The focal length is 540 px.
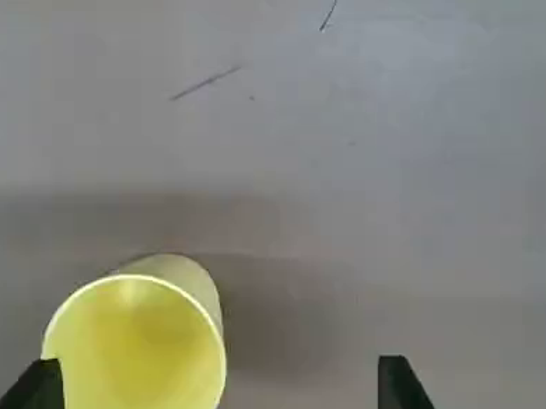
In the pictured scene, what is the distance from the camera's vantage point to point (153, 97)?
0.951ft

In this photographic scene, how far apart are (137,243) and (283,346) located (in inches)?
3.95

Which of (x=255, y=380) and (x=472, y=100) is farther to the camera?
(x=255, y=380)

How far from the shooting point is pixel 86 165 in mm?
295

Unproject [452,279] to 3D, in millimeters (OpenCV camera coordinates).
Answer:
(99, 41, 306)

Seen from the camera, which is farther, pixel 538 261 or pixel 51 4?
pixel 538 261

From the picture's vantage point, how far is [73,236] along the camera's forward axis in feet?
0.99

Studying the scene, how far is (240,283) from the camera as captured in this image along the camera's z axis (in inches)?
12.02

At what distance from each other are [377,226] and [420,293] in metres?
0.04

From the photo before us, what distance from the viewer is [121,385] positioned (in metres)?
0.26

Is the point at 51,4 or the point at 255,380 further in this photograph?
the point at 255,380

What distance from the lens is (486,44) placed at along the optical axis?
11.31 inches

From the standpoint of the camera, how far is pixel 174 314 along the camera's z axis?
302 millimetres

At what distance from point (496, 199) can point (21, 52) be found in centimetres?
27.1

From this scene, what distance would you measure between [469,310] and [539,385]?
0.196 feet

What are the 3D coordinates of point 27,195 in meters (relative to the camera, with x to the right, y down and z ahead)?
(-0.137, -0.005, 0.297)

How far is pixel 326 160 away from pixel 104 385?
15.8cm

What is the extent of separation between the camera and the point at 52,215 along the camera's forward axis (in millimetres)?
299

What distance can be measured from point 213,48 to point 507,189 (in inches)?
6.97

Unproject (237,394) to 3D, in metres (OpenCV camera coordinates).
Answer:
(-0.021, 0.108, 0.315)

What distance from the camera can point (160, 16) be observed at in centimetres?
28.3
